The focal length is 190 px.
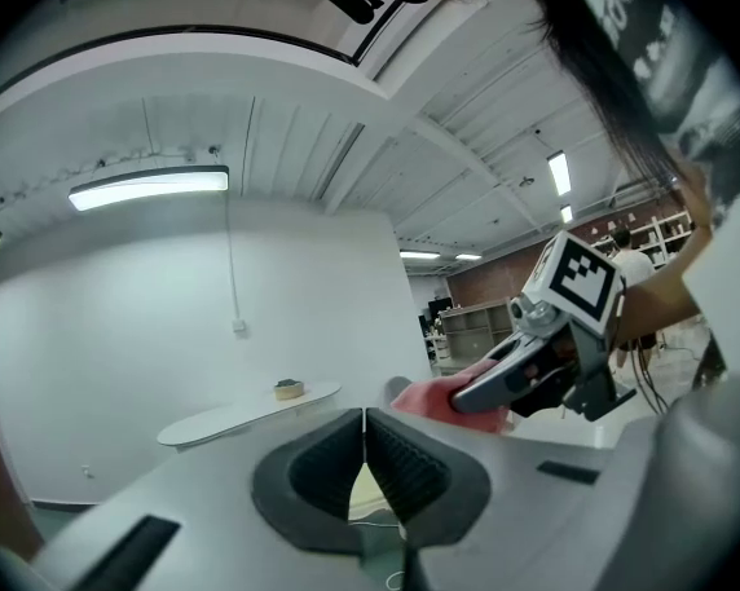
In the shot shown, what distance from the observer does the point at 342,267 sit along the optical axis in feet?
6.649

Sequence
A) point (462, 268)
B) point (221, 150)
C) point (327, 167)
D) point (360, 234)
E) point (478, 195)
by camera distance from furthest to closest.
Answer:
1. point (462, 268)
2. point (478, 195)
3. point (360, 234)
4. point (327, 167)
5. point (221, 150)

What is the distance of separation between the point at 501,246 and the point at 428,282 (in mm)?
2148

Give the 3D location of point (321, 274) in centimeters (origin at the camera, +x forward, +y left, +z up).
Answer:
(187.1, 47.3, 20.6)

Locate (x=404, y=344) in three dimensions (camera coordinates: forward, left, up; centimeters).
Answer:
(220.9, -40.2, -57.0)

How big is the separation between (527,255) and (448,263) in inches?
78.71

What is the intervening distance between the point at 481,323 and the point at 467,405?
2.257 metres

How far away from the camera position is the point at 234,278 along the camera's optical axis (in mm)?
1414

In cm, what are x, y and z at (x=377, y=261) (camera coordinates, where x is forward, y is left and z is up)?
(231.7, -8.6, 40.3)

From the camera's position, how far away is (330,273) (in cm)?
193.1

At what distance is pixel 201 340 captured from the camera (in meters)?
1.146

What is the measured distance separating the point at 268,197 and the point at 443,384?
2.238 meters

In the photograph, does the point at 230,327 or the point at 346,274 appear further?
the point at 346,274

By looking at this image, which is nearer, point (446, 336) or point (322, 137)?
point (322, 137)

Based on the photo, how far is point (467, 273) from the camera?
5.092 m

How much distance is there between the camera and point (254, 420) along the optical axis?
811 millimetres

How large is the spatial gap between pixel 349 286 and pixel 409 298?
2.783 feet

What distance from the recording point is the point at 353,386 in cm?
173.4

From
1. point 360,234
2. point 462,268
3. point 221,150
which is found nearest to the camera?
point 221,150

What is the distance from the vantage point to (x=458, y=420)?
0.158 m

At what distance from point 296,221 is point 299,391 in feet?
5.254

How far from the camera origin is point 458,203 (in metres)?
2.757

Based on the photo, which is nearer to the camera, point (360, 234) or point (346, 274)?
point (346, 274)
